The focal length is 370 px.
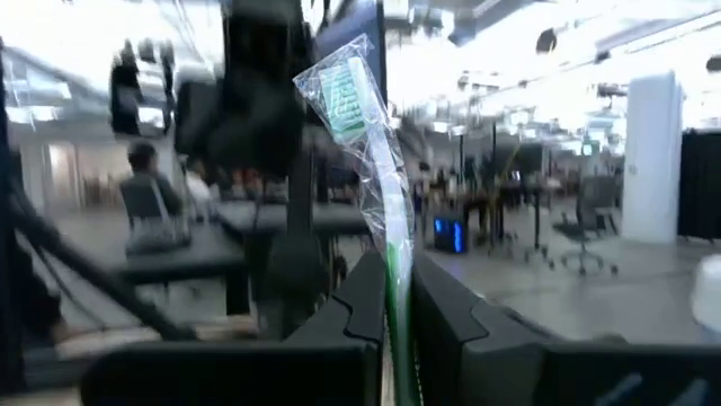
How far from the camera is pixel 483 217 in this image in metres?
5.12

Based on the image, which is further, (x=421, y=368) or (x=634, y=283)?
(x=634, y=283)

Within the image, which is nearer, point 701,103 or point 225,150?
point 225,150

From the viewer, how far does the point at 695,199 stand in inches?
199.69

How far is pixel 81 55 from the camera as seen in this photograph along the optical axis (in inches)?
151.14

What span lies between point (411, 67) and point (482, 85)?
1.05m

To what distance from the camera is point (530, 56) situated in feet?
16.07

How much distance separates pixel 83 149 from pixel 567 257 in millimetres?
5960

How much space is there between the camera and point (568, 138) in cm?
511.8

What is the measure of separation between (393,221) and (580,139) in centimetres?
598.9

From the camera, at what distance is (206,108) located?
0.23m

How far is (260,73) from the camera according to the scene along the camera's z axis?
0.26 m

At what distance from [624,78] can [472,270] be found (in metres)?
3.48

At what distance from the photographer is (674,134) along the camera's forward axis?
4.91 m

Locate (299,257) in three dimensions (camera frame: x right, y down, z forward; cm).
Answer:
(-8.7, 7.6, 52.2)

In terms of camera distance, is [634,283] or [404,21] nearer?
[634,283]

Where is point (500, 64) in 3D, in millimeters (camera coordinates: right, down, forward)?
(1901, -1881, 4923)
